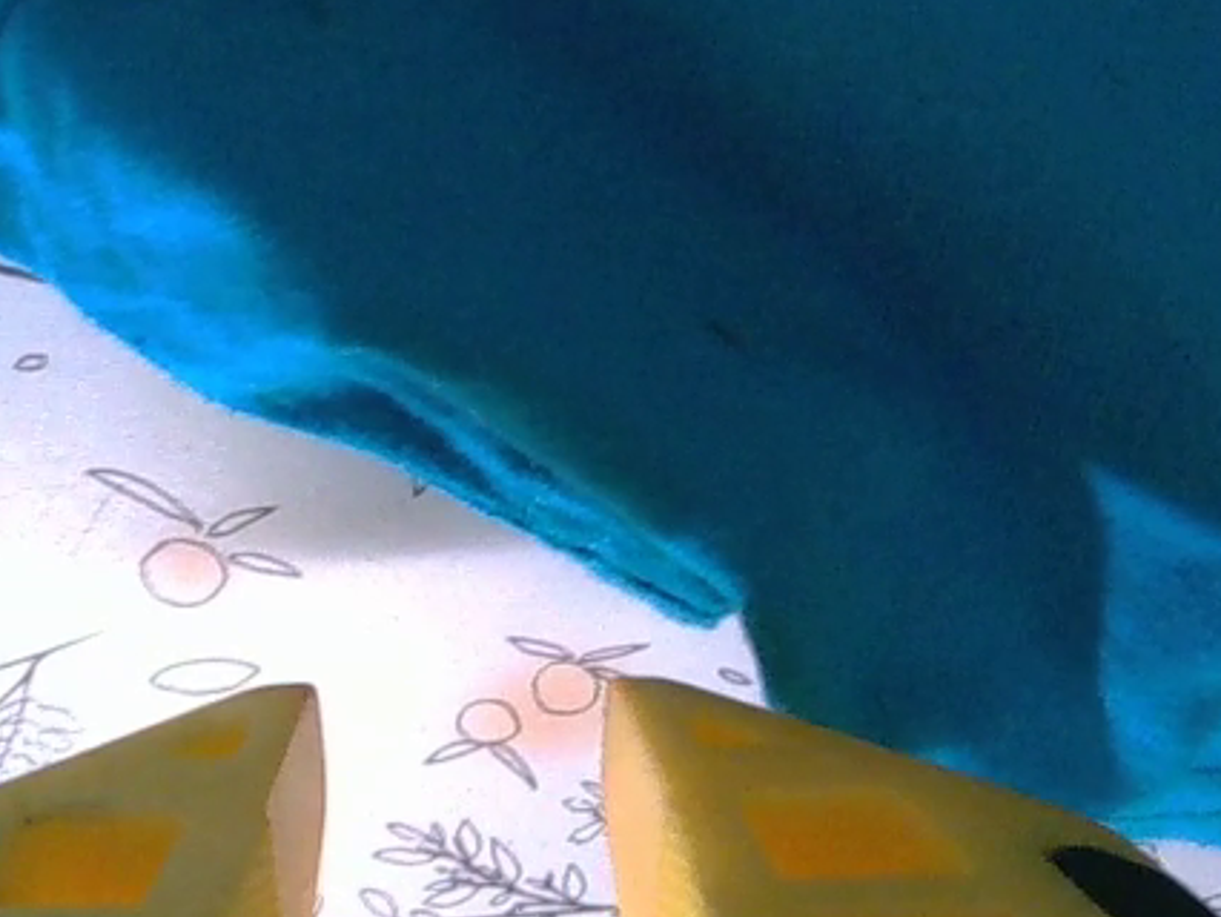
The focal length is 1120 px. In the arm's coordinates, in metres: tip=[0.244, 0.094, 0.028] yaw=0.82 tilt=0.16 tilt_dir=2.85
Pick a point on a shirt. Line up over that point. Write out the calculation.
Shirt: pixel (674, 55)
Spot straight below the gripper: (476, 616)
Gap right in the picture: about 0.016 m
Gap up in the picture: about 0.055 m
Picture right, in the arm's axes = (cos(yaw), sin(yaw)) = (cos(0.82), sin(0.82)) = (0.682, 0.731)
Picture up, in the arm's axes = (-sin(yaw), cos(yaw)) = (-0.731, 0.682)
Move = gap right * picture right + gap up * picture up = 0.016 * (0.682, 0.731) + 0.055 * (-0.731, 0.682) = (-0.029, 0.049) m
Goal = tip + move = (0.244, 0.094) + (-0.029, 0.049) = (0.215, 0.143) m
Distance to move = sqrt((-0.029)^2 + 0.049^2) = 0.057 m
Lined up before the move (within 0.02 m)? 0.057 >= 0.02, so no
